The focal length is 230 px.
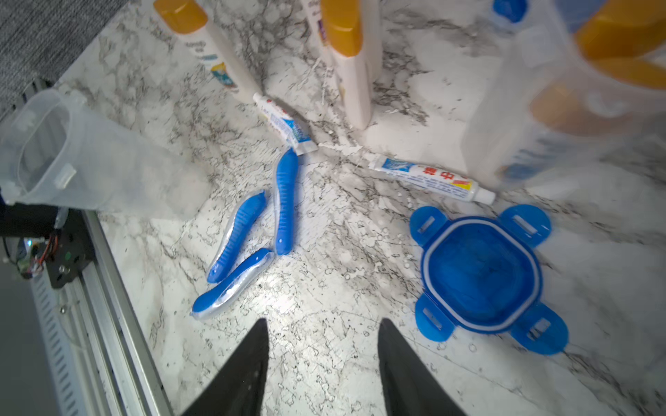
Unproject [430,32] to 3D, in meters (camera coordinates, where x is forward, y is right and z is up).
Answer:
(0.257, 0.118, 0.175)

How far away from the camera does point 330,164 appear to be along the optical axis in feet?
0.842

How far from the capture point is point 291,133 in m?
0.258

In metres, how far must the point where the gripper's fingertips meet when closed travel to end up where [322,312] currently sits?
0.139

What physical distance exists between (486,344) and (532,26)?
0.661 ft

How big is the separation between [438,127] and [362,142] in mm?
77

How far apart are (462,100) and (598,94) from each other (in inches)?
6.43

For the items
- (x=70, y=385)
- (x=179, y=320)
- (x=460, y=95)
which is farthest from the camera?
(x=70, y=385)

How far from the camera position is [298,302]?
234mm

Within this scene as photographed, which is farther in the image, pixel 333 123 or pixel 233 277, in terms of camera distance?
pixel 333 123

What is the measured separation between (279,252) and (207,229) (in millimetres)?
107

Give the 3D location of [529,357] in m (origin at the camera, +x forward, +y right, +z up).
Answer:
(0.178, 0.157, -0.111)

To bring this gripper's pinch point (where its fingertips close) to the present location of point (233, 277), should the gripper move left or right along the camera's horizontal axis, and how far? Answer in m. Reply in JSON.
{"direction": "left", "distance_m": 0.095}

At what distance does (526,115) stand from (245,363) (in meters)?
0.160

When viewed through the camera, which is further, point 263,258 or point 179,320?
point 179,320

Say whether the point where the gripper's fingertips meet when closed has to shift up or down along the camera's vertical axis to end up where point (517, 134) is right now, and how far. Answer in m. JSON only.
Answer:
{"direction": "up", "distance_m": 0.086}

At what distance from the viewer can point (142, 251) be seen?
0.988ft

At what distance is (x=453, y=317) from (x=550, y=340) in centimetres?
6.5

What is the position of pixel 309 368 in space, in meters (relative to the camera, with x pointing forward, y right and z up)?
(0.217, -0.014, -0.145)

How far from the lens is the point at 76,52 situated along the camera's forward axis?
46.7 centimetres

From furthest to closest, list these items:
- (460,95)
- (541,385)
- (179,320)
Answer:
(179,320), (460,95), (541,385)

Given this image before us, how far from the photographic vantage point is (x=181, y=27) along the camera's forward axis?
0.201 m

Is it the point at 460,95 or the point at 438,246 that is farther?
the point at 460,95

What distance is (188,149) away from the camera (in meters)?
0.318

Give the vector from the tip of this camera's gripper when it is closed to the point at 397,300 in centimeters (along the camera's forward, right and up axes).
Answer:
(11.5, 6.5, -3.3)

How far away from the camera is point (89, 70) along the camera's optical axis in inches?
16.77

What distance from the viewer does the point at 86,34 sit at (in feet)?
1.527
